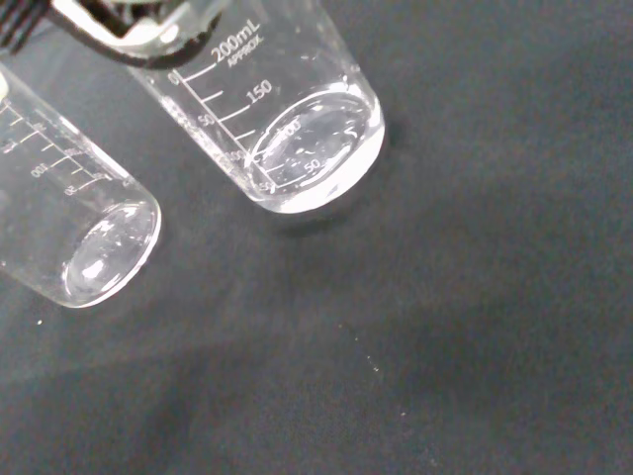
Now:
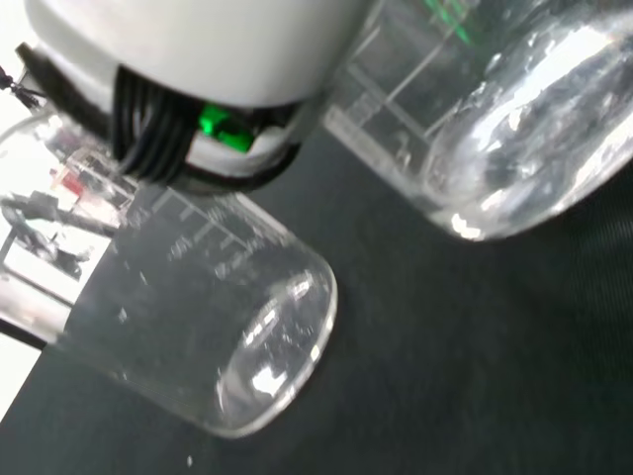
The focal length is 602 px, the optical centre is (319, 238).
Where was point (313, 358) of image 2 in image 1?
[139, 263]
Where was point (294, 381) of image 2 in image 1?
[123, 276]
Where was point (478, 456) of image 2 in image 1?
[230, 327]
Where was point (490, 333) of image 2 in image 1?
[248, 264]
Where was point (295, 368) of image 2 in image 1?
[124, 267]
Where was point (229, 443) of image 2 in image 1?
[71, 312]
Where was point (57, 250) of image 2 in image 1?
out of view
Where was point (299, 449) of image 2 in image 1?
[127, 320]
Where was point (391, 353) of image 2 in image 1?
[192, 268]
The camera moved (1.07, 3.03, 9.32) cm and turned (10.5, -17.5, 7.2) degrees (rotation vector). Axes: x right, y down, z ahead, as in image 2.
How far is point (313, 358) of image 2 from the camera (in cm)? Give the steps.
Match in image 1: (139, 263)
Lens distortion: small
With the camera's turn undone = (139, 263) rotated by (-10.5, 17.5, -7.2) degrees = (337, 384)
Disparity in y = 384 - 358 = 26 px
Pixels from centre = 384 - 238 = 146 px
Depth = (focal length * move down - pixels from centre * move ahead) / disparity = (602 * 3.03 - 146 * 9.32) / 26 = (1824.06 - 1360.72) / 26 = 463.34 / 26 = 17.8 cm
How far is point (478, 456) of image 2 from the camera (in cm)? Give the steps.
Match in image 1: (230, 327)
Lens distortion: small
With the camera's turn undone = (230, 327) rotated by (-10.5, 17.5, -7.2) degrees = (435, 445)
Disparity in x = 435 - 478 = -43 px
Pixels from centre = 435 - 319 = 116 px
Depth = (focal length * move right - pixels from centre * move ahead) / disparity = (602 * 1.07 - 116 * 9.32) / (-43) = (644.14 - 1081.12) / (-43) = -436.98 / (-43) = 10.2 cm
